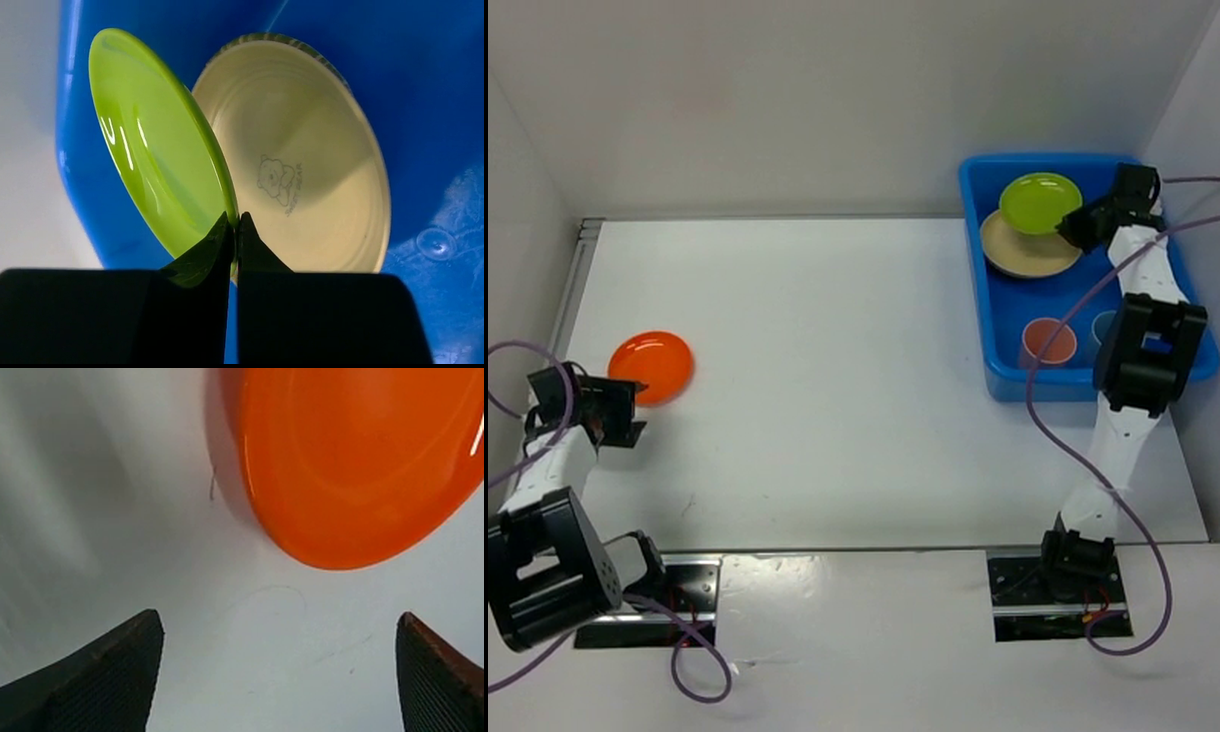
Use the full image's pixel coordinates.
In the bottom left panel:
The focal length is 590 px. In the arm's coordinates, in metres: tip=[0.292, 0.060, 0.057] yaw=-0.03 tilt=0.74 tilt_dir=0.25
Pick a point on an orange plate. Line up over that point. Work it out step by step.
Orange plate: at (403, 371)
Where the gripper would land: (177, 535)
Offset right in the picture ~ 0.086 m
Offset up in the picture ~ 0.032 m
Picture right, in the arm's axes = (cos(yaw), sin(yaw)) = (cos(-0.03), sin(-0.03)) = (1.000, -0.030)
Picture up, in the arm's axes = (-sin(yaw), cos(yaw)) = (0.030, 1.000)
Move = offset right * picture right + offset up * picture up = 0.086 * (1.000, -0.030) + 0.032 * (0.030, 1.000) = (0.087, 0.029) m
Goal = tip + move = (0.292, 0.060) + (0.087, 0.029) = (0.379, 0.089) m
Length of the move = sqrt(0.087**2 + 0.029**2) = 0.092 m
Lined up already (within 0.02 m)? 0.092 >= 0.02, so no
